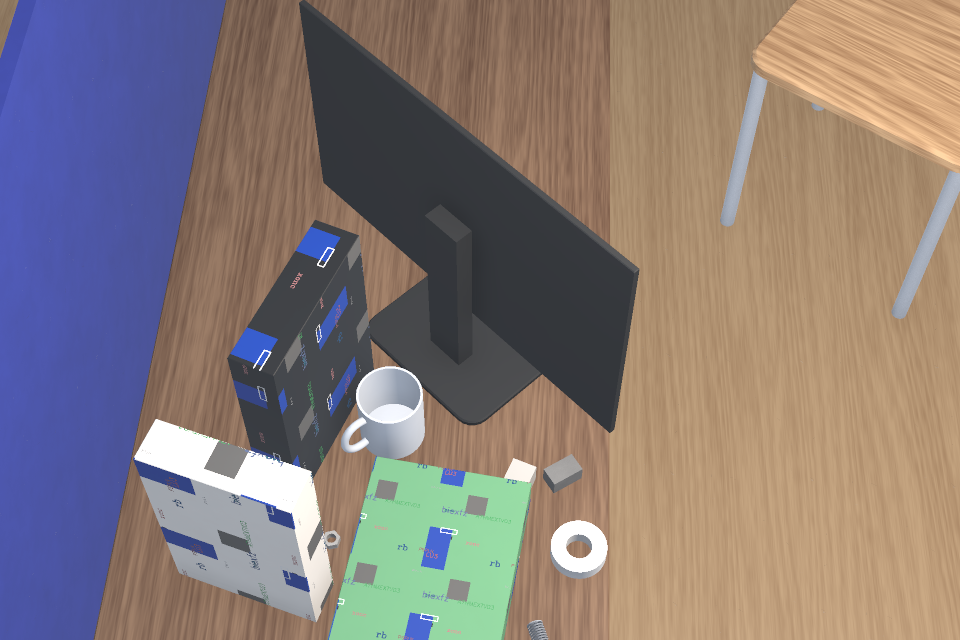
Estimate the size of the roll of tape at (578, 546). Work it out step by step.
Real size ≈ 7.2 cm
Opposite edges: (578, 521), (578, 578)
Apparent size = 578 − 521 = 57 px
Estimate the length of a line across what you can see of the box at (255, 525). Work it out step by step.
Real size ≈ 21.9 cm
Opposite edges: (144, 486), (326, 551)
Apparent size = √((326 − 144)² + (551 − 486)²) = 193 px
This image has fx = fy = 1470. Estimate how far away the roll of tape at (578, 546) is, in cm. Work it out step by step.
Depth = focal length × real size ÷ apparent size = 1470 × 7.2 ÷ 57 = 185.7 cm
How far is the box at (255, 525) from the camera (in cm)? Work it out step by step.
Depth = focal length × real size ÷ apparent size = 1470 × 21.9 ÷ 193 = 166.8 cm
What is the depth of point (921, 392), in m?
2.71
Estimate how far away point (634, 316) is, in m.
2.81
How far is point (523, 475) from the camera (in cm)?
182.5
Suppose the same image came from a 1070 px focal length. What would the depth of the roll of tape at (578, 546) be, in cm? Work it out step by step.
Depth = focal length × real size ÷ apparent size = 1070 × 7.2 ÷ 57 = 135.2 cm
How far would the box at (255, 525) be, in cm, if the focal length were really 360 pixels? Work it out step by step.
Depth = focal length × real size ÷ apparent size = 360 × 21.9 ÷ 193 = 40.8 cm
